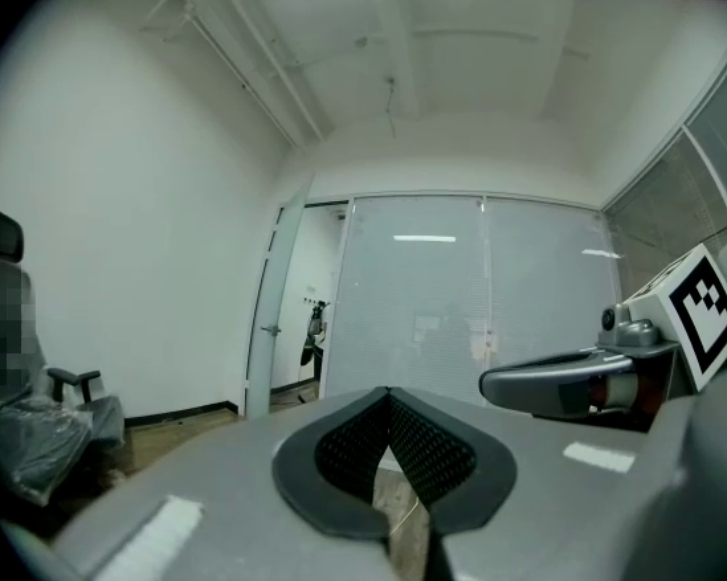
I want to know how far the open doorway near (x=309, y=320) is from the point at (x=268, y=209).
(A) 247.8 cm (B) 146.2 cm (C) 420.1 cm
B
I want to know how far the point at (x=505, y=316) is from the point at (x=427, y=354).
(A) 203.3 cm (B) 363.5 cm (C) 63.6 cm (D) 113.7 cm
C
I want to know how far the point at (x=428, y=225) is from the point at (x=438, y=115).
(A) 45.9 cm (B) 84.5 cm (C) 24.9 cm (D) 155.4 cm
D
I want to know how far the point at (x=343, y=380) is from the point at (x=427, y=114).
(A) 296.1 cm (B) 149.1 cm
A
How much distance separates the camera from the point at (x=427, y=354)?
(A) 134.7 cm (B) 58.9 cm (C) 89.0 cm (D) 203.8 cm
A
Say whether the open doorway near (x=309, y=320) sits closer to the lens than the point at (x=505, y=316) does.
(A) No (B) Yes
A
